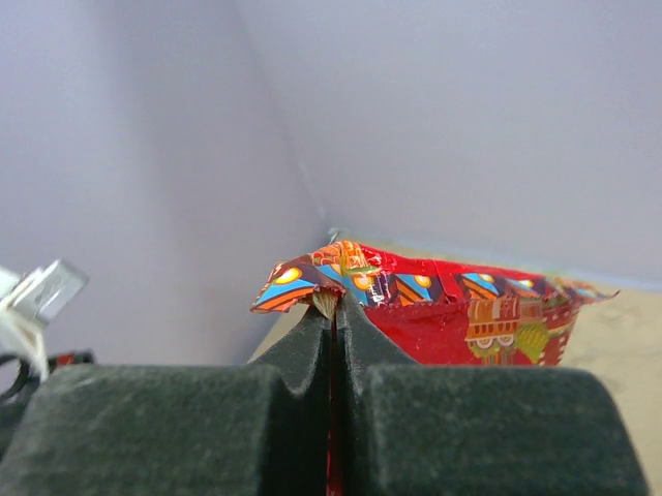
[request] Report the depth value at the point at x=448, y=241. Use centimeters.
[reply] 82.6cm.
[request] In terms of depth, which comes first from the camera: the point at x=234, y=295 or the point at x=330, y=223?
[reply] The point at x=234, y=295.
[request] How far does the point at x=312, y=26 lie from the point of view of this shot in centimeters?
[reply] 64.3cm.
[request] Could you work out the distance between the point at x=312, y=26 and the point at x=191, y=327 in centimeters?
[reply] 54.8cm.
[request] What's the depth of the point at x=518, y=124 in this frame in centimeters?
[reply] 58.6cm.
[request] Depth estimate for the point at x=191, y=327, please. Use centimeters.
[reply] 72.5cm.
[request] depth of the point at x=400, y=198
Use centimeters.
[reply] 81.1cm.
